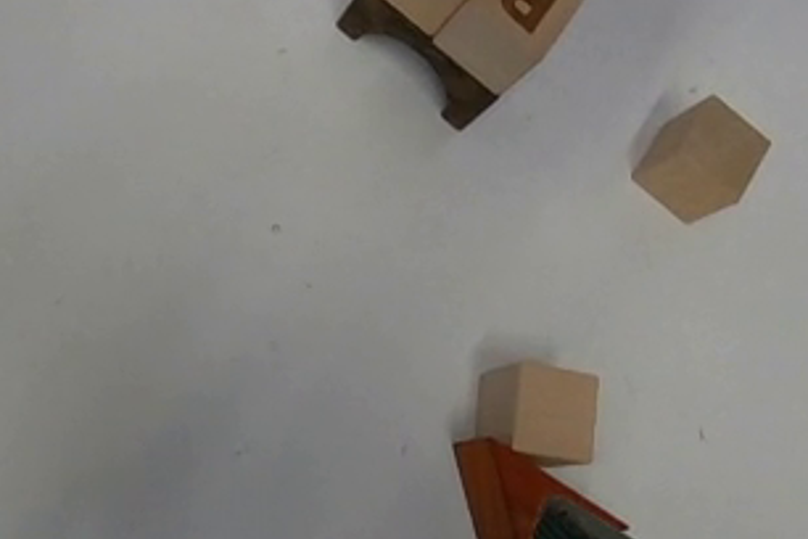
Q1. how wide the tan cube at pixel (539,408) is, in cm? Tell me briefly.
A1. Just about 3.8 cm.

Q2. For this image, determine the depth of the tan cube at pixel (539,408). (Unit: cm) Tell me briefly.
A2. Roughly 33.8 cm from the viewpoint.

